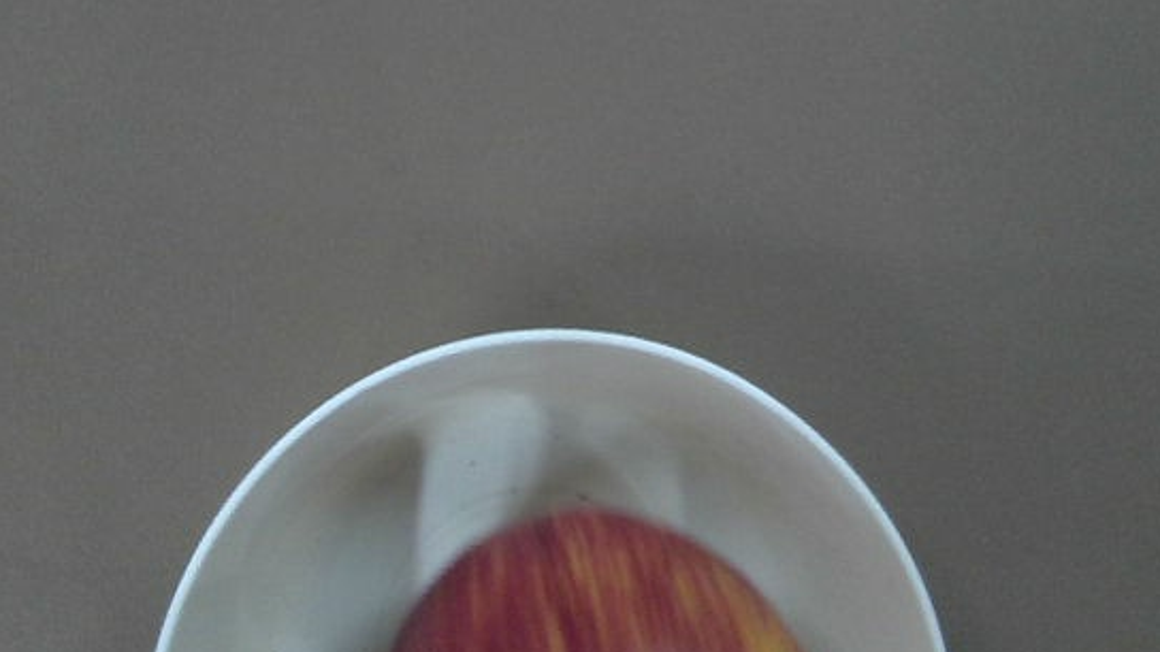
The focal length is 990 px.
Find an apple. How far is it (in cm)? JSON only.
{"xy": [589, 621], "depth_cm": 14.3}
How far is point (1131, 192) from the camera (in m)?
0.210
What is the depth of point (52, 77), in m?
0.197
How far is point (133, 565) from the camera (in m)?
0.188
